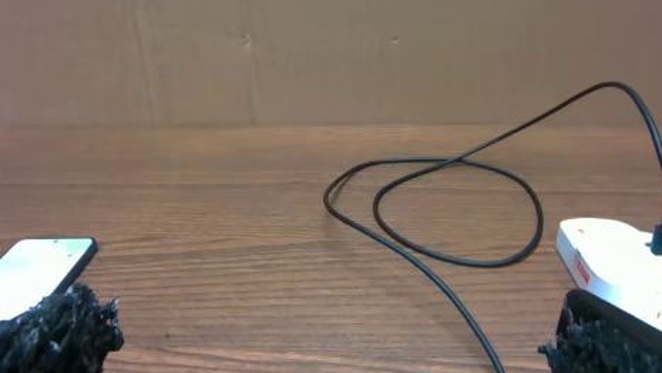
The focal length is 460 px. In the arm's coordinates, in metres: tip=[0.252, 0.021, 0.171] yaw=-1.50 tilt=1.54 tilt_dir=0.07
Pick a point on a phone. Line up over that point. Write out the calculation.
Phone: at (37, 269)
Going straight down, the gripper lands: below the picture
Gap right in the picture ≈ -0.255 m
Gap up in the picture ≈ 0.221 m
Picture right, in the arm's axes = (cos(yaw), sin(yaw)) = (cos(-1.50), sin(-1.50)) = (0.071, -0.997)
Picture up, in the arm's axes = (-sin(yaw), cos(yaw)) = (0.997, 0.071)
Move = gap right × picture right + gap up × picture up = -0.255 × (0.071, -0.997) + 0.221 × (0.997, 0.071) = (0.202, 0.270) m
Goal = tip + move = (0.252, 0.021) + (0.202, 0.270) = (0.454, 0.291) m
Distance to move = √(0.202² + 0.270²) = 0.337 m
Lined up before moving (within 0.02 m)? 0.337 ≥ 0.02, so no
